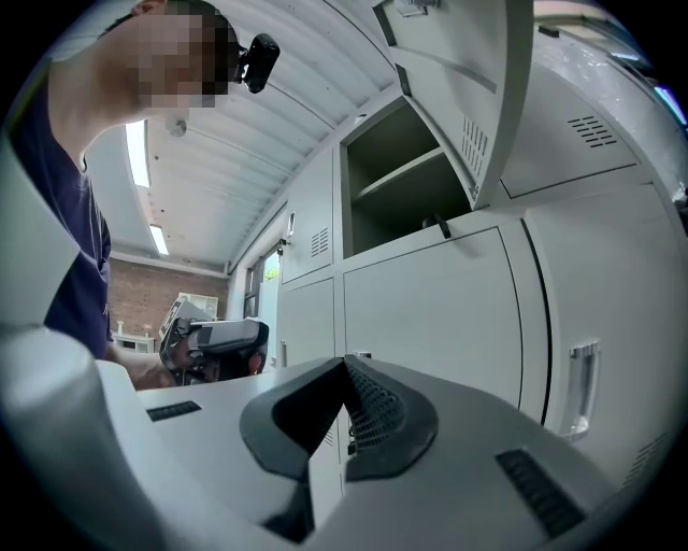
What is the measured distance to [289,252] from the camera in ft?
1.714

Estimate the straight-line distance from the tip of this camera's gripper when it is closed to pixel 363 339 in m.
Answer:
0.169

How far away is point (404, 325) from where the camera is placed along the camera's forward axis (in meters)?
0.217

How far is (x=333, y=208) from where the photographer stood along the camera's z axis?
0.391 m

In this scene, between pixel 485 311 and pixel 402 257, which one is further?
pixel 402 257

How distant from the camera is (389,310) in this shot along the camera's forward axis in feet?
0.783

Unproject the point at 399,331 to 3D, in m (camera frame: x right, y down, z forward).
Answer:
(0.079, 0.084, 0.221)

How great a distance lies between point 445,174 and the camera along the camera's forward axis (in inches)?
12.50

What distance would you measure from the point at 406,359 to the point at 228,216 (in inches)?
116.91

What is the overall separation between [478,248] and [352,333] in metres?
0.236

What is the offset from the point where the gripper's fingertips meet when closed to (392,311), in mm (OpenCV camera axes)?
(79, 3, 128)

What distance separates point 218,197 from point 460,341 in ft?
8.934

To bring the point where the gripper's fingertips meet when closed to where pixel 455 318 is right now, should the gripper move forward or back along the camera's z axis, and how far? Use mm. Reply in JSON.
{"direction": "forward", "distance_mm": 66}

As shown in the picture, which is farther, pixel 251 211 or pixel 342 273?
pixel 251 211

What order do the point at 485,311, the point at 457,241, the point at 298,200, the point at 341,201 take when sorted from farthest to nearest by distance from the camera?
1. the point at 298,200
2. the point at 341,201
3. the point at 457,241
4. the point at 485,311

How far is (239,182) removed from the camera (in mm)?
1648

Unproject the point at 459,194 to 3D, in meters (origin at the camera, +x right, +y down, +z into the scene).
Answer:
(0.322, -0.224, 0.372)

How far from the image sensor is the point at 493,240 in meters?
0.152

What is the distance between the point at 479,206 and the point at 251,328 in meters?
0.304

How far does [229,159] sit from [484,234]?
219.2 centimetres

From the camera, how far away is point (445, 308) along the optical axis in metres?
0.183

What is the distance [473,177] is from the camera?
0.569ft

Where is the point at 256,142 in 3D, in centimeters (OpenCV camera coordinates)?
(-87.5, -130.4, 122.6)

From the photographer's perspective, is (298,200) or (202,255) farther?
(202,255)

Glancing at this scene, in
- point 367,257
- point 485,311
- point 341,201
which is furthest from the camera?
point 341,201

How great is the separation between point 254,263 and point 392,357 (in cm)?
380.9

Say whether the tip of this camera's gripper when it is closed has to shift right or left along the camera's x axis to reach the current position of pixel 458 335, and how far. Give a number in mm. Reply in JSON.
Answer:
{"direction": "right", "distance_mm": 144}
